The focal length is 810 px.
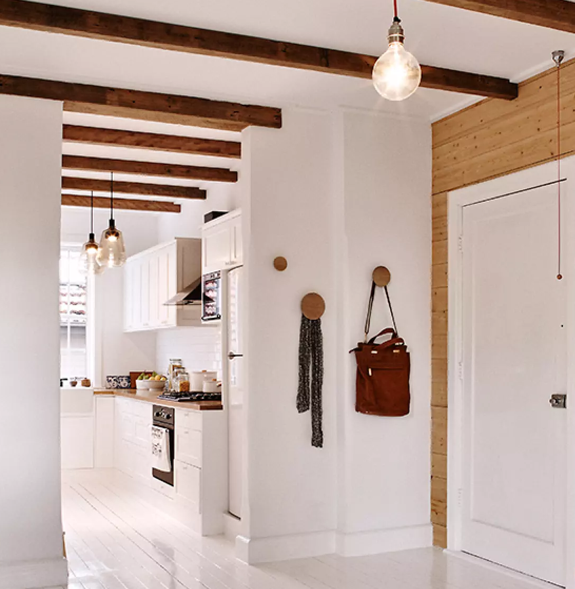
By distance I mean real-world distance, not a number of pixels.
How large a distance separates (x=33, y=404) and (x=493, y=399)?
9.00 ft

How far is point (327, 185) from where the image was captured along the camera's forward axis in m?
5.45

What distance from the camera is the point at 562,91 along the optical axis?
14.8 ft

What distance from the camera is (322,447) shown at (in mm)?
5329

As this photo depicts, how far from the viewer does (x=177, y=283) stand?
7.88m

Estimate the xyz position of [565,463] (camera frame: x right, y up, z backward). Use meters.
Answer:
(1.50, -0.92, -4.39)

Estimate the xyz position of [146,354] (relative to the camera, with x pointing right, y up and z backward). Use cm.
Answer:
(-167, -71, -952)

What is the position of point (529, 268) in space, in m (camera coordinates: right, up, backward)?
(1.41, 0.15, -4.71)

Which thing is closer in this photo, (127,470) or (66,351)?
(127,470)

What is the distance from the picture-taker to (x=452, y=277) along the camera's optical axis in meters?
5.33

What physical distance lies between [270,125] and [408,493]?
8.60 feet

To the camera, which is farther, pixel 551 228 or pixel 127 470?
pixel 127 470

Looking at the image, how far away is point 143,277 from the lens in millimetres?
8796

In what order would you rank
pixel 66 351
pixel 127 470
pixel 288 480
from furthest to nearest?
1. pixel 66 351
2. pixel 127 470
3. pixel 288 480

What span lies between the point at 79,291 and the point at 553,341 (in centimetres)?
637

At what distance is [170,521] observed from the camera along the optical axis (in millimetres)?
6219

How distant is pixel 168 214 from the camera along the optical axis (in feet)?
30.5

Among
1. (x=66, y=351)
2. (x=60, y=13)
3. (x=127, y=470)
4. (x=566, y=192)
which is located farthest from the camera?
(x=66, y=351)

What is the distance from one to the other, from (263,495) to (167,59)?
2727 mm

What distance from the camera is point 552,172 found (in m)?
4.54

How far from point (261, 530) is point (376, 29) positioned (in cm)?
307

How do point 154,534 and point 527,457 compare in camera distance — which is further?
point 154,534

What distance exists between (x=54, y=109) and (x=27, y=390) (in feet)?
5.40
